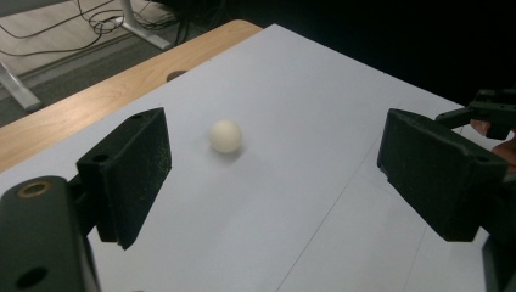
**Not the length, the width: how wide is the white ball near <226, 132> (cm)? No need to be exact. Tell me briefly.**
Close to 4 cm.

**Report the depth value at the white ball near <226, 132>. Answer in cm. No need to be exact. Answer in a sentence.**
The depth is 30 cm.

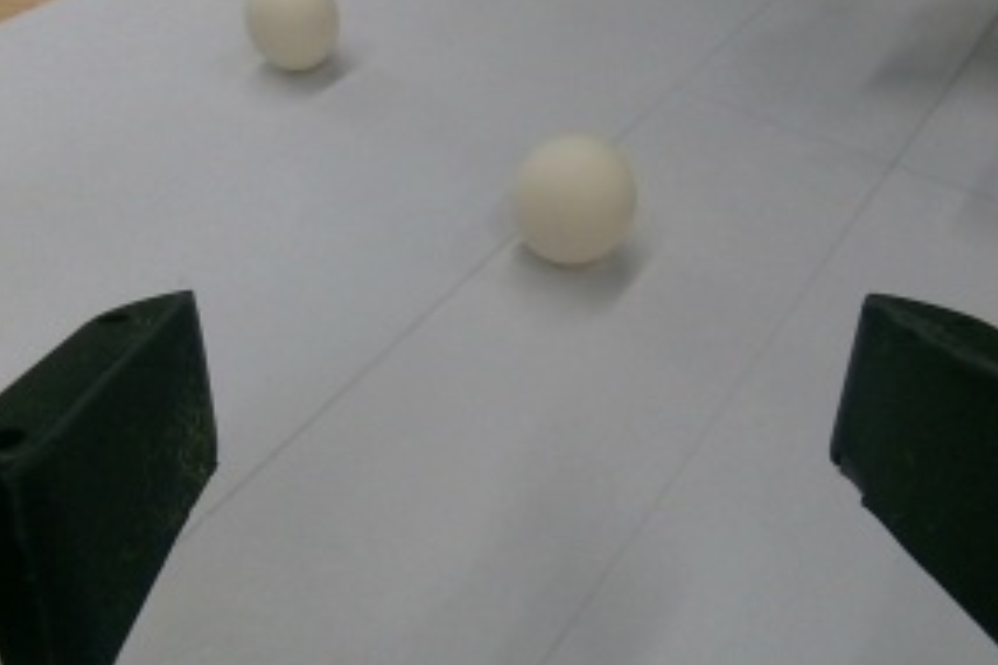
**Report the depth value at the white ball near <576, 183>. Answer in cm. No need to be exact. Answer in a sentence.**
The depth is 23 cm.

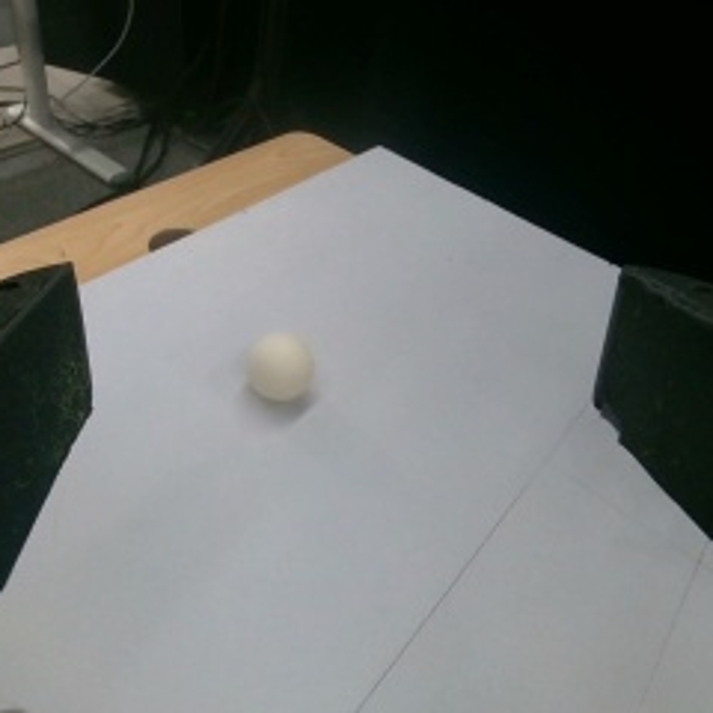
**Report the depth value at the white ball near <277, 363>. Answer in cm. No need to be exact. Answer in a sentence.**
The depth is 36 cm.

